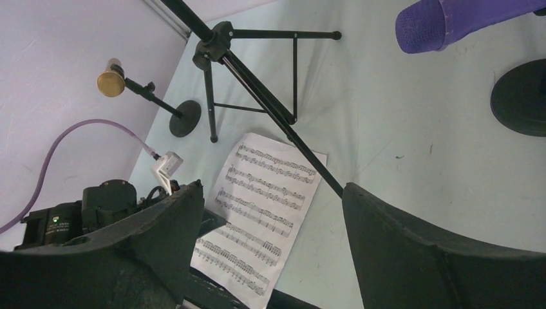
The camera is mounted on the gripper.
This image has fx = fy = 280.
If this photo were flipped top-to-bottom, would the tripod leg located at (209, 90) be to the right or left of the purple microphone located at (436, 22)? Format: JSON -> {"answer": "left"}
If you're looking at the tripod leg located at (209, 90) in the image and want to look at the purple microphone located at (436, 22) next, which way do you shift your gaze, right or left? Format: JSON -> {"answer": "right"}
